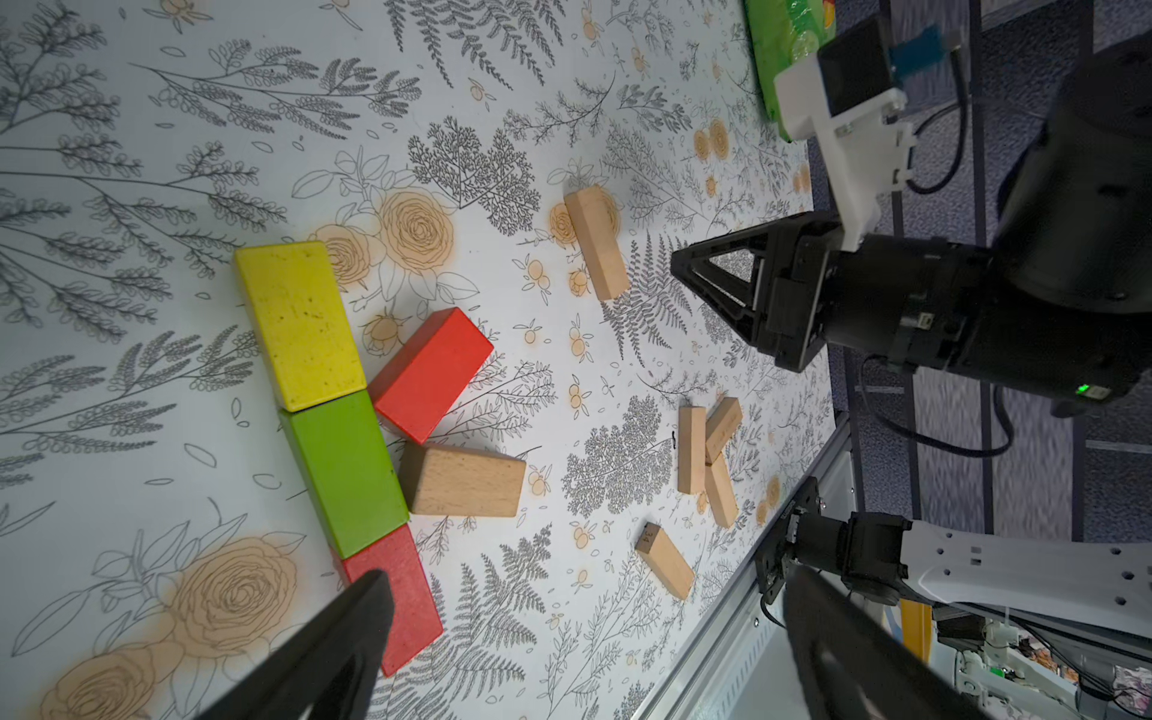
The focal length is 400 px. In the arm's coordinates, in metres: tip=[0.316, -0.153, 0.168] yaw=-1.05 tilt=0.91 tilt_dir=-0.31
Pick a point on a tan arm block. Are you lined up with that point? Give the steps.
Tan arm block: at (461, 480)
Spot straight below the gripper: (399, 497)
Gap right in the image ≈ 0.029 m
Gap up in the image ≈ 0.003 m
Image right, in the arm's axes = (cos(yaw), sin(yaw)) = (cos(-1.05), sin(-1.05)) = (0.498, -0.867)
Image up, in the arm's axes = (-sin(yaw), cos(yaw)) = (0.867, 0.498)
Move = gap right × image right + gap up × image up = 0.029 × (0.498, -0.867) + 0.003 × (0.867, 0.498) = (0.017, -0.024) m
Target = tip + move = (0.316, -0.153) + (0.017, -0.024) = (0.333, -0.177) m
Distance to move = √(0.017² + (-0.024)²) = 0.029 m
Lined up (within 0.02 m)? 0.029 ≥ 0.02, so no
